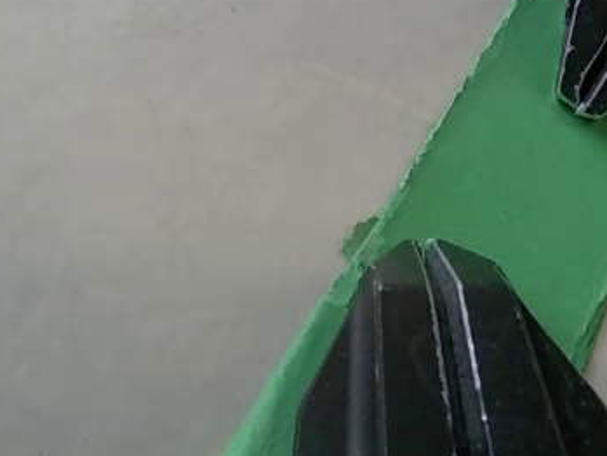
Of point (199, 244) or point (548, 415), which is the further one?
point (199, 244)

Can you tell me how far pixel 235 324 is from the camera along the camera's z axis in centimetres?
10.0

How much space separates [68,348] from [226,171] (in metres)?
0.036

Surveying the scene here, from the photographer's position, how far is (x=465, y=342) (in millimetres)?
67

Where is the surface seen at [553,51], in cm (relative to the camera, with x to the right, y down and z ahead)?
(4.6, -3.3, 12.3)

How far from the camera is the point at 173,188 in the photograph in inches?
4.34

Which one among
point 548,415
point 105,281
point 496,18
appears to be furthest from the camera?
point 496,18

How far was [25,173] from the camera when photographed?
0.111 meters

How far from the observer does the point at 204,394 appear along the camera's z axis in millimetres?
95

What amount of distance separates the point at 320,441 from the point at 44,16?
0.099m

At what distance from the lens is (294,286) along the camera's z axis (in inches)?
4.03

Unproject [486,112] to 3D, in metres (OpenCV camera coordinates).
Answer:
(0.032, -0.020, 0.117)

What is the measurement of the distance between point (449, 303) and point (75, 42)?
0.282ft

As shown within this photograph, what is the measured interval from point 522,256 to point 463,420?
1.96 inches

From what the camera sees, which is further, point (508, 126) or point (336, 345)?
point (508, 126)

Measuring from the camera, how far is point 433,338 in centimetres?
6.8

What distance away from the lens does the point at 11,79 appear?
120mm

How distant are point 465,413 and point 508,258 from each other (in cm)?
4.8

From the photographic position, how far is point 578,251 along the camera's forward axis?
105mm

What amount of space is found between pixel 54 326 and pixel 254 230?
3.1 centimetres

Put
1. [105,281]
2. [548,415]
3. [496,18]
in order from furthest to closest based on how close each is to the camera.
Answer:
1. [496,18]
2. [105,281]
3. [548,415]

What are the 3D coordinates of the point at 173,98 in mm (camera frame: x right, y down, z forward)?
(-22, -22, 119)

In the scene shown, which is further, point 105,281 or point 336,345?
point 105,281
